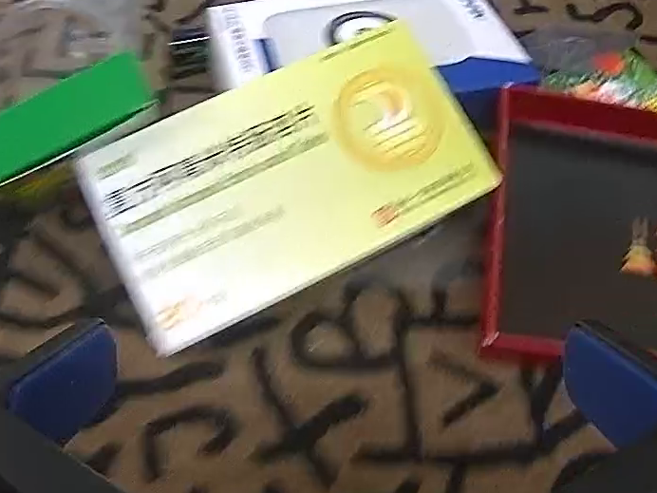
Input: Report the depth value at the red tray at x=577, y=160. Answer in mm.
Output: 249 millimetres
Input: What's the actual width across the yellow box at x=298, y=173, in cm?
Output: 6.4 centimetres
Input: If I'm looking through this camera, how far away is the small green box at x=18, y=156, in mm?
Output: 189 millimetres
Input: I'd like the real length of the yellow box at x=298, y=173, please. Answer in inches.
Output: 4.7 inches
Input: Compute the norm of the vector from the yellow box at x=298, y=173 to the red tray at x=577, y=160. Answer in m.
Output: 0.106 metres
